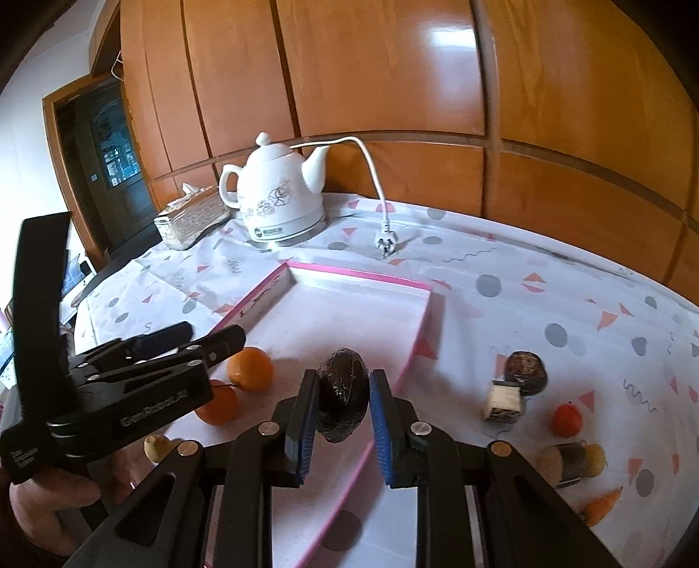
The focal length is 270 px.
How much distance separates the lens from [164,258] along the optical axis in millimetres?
530

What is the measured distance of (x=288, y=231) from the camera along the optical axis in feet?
1.41

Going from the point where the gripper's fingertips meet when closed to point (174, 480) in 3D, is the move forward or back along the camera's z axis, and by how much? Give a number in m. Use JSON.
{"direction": "back", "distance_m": 0.079}

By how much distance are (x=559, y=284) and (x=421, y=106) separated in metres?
0.33

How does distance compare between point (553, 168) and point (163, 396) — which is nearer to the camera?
point (163, 396)

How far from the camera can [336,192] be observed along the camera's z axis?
518 millimetres

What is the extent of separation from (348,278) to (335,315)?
47 millimetres

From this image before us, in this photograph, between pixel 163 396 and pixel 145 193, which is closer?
pixel 163 396

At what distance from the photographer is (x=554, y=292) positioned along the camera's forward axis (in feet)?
0.80

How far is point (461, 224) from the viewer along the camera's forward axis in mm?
376

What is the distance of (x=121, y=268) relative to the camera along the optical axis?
1.890 feet

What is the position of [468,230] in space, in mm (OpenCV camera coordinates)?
(195, -116, 376)

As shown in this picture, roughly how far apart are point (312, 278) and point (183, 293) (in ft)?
0.73

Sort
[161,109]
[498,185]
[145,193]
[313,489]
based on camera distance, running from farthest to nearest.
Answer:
[145,193]
[161,109]
[498,185]
[313,489]

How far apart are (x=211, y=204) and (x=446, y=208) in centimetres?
52.2

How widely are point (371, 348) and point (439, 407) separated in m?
0.08

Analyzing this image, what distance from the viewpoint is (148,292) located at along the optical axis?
41.6 cm

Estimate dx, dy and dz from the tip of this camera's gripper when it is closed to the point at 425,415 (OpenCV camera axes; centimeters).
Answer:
(6.2, 4.8, 5.9)

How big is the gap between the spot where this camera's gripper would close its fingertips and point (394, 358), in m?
0.11

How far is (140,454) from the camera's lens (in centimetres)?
16.7

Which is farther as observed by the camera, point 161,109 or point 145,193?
point 145,193

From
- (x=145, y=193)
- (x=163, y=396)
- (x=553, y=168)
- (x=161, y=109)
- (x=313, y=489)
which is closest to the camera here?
(x=163, y=396)

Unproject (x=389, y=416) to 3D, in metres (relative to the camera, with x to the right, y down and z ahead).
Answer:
(0.015, 0.037, 0.082)

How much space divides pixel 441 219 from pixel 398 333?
232 millimetres

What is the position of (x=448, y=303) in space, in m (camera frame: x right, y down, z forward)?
(0.111, -0.002, 0.272)

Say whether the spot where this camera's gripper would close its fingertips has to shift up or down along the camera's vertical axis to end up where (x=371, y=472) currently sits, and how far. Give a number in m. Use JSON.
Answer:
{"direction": "down", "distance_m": 0.078}

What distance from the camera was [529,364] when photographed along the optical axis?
0.609ft
